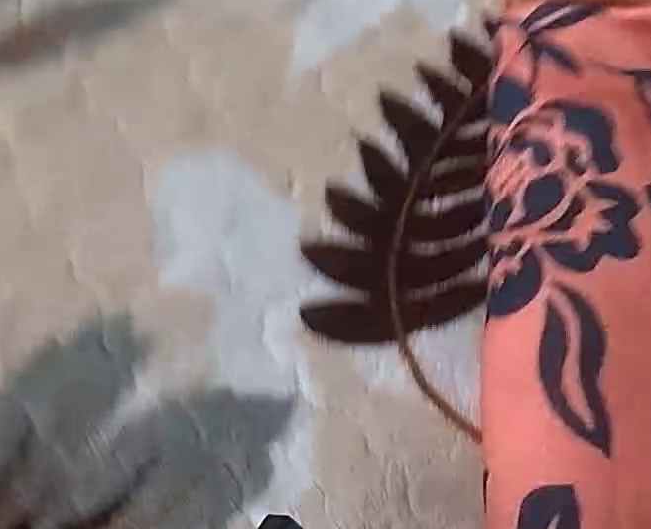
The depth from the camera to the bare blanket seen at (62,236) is 6.4 inches.
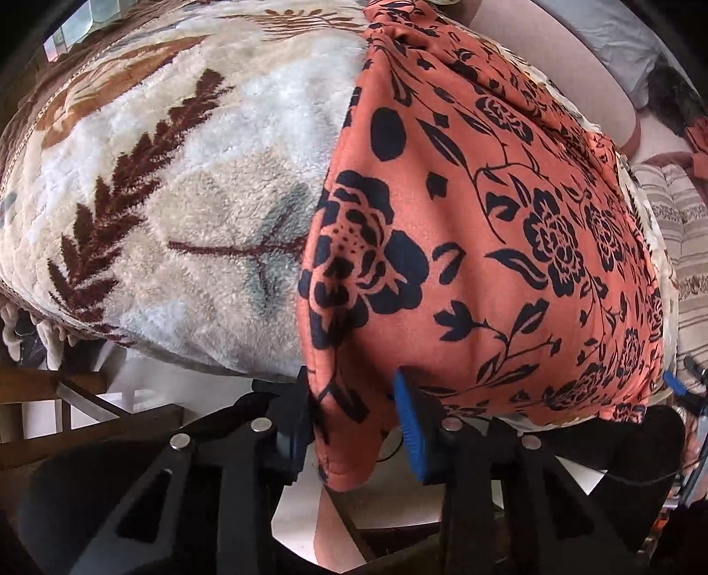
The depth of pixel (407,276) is 4.2 inches.
